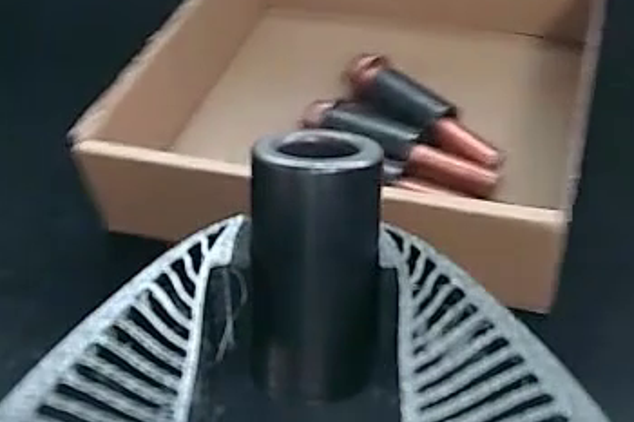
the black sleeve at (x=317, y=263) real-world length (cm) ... 3.9
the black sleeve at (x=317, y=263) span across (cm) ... 1.8
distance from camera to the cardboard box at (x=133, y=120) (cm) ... 31.5
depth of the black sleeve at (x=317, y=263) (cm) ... 11.5
